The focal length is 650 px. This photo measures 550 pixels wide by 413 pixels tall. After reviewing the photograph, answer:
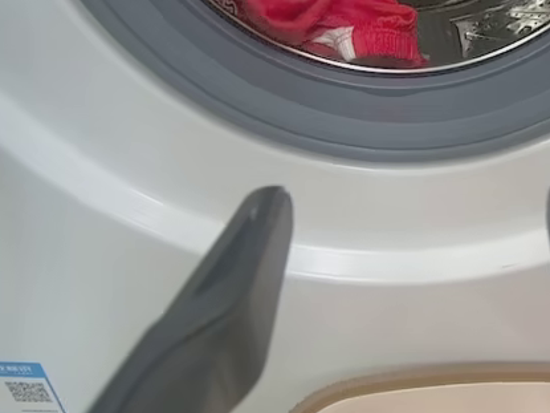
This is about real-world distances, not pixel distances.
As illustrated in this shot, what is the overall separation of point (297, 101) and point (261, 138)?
28 millimetres

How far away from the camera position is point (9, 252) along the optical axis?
393mm

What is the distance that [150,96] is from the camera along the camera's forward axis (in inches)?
12.87

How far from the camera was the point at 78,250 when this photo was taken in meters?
0.386

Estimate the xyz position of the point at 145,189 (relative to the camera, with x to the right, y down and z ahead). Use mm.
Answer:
(-67, -10, 367)

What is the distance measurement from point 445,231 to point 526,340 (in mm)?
106

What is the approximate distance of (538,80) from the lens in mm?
308

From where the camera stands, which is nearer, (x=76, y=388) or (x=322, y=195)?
(x=322, y=195)

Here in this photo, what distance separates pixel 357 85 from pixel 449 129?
0.059 metres

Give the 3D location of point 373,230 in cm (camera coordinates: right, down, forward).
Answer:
(5.6, 1.4, 37.7)

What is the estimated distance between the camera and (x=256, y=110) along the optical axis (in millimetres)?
328

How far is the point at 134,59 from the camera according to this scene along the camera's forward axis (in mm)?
309

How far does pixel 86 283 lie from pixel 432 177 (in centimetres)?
20.6

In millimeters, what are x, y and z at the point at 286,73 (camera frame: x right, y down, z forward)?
(5, -70, 342)

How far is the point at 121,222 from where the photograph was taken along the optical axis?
0.367 m

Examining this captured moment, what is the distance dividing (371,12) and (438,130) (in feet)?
0.301

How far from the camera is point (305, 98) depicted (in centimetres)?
33.2

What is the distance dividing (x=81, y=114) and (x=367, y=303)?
0.629 feet

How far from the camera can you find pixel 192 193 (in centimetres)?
36.8
